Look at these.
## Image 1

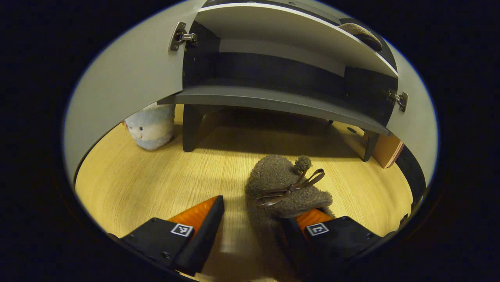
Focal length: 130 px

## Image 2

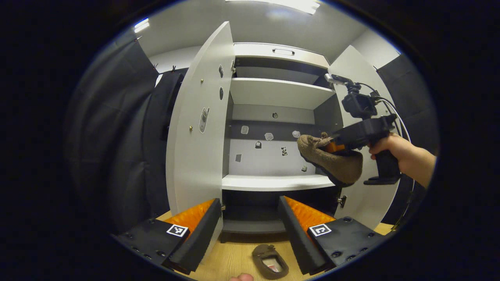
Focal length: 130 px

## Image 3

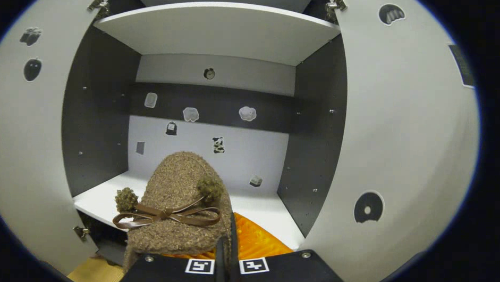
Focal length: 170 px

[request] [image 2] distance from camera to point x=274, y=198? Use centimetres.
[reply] Looks like 61.4 centimetres.
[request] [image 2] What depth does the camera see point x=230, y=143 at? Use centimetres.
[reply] Somewhere near 67.5 centimetres.
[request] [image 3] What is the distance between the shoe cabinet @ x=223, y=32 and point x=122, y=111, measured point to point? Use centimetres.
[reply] Straight line: 37.2 centimetres.
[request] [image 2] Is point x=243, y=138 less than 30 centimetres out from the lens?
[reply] No
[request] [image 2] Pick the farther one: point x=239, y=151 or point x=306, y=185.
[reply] That's point x=239, y=151.
